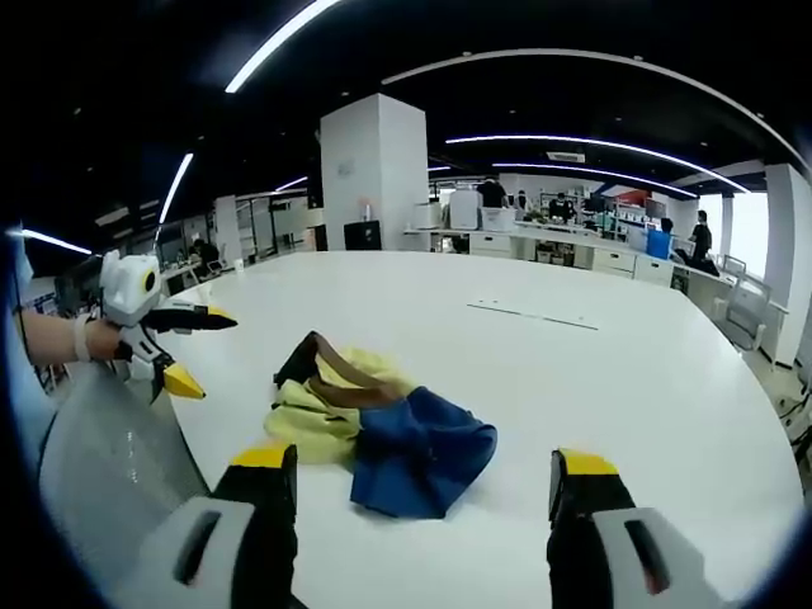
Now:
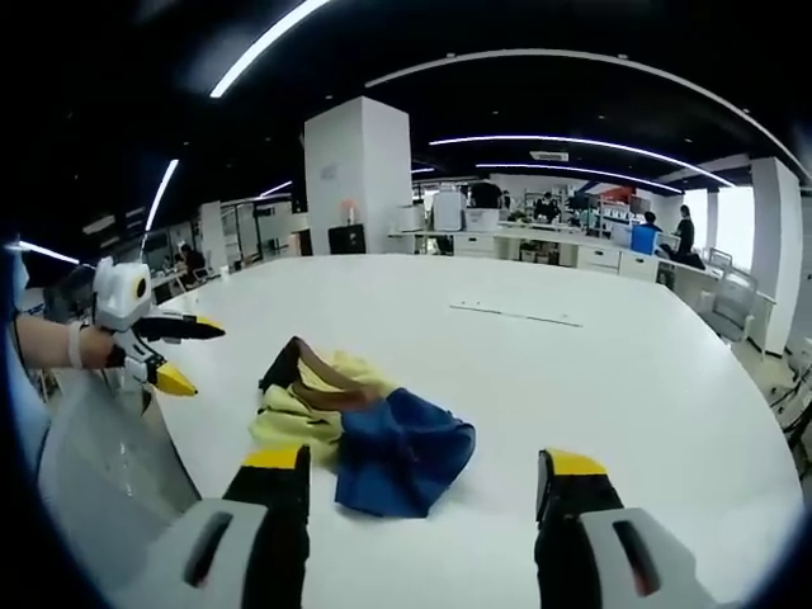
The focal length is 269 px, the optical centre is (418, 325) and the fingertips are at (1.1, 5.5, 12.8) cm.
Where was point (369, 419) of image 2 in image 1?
[389, 417]
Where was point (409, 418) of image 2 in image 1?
[430, 417]
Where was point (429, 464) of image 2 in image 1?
[448, 465]
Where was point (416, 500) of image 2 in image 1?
[434, 500]
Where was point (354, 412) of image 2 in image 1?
[373, 410]
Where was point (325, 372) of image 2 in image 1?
[343, 368]
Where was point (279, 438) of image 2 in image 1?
[294, 434]
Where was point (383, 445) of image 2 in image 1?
[402, 444]
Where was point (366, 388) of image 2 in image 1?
[385, 386]
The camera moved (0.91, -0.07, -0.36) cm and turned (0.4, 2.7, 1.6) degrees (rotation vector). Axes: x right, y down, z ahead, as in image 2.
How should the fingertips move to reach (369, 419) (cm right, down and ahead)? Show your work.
Match in image 1: (389, 417)
Lens distortion: too large to triangulate
Depth ≈ 21.3 cm
Right of the camera ≈ -4.1 cm
Down from the camera ≈ 7.9 cm
From the fingertips = (right, down, depth) - fingertips = (-4.1, 7.9, 21.3) - (1.1, 5.5, 12.8) = (-5.2, 2.4, 8.5) cm
Is that point where the fingertips would close? no
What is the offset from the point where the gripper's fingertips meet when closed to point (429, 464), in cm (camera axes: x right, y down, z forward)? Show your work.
Match in image 1: (448, 465)
Lens distortion: too large to triangulate
Depth ≈ 19.5 cm
Right of the camera ≈ 0.9 cm
Down from the camera ≈ 11.2 cm
From the fingertips = (right, down, depth) - fingertips = (0.9, 11.2, 19.5) - (1.1, 5.5, 12.8) = (-0.2, 5.7, 6.7) cm
Is that point where the fingertips would close? no
